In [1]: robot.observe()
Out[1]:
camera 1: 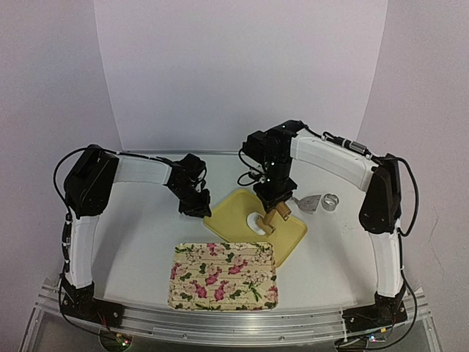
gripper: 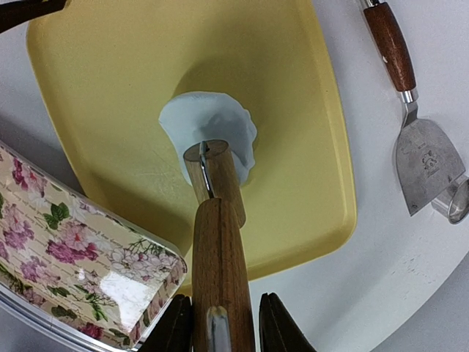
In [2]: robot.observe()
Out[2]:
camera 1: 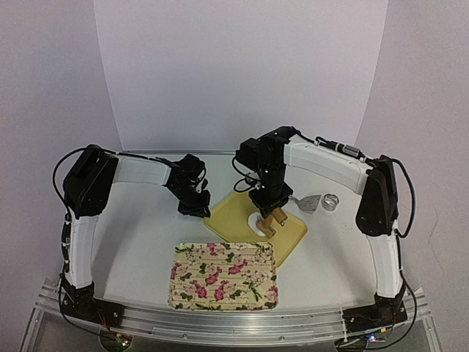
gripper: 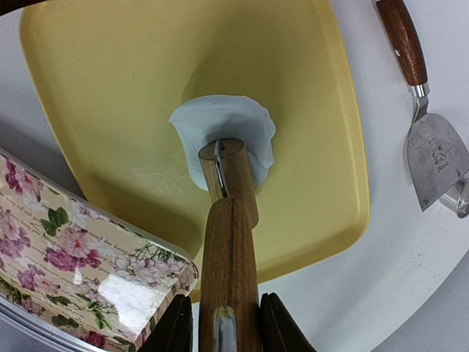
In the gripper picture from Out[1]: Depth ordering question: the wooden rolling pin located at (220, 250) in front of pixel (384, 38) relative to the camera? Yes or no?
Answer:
yes
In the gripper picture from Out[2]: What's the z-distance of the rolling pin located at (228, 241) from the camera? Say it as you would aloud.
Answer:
ten centimetres
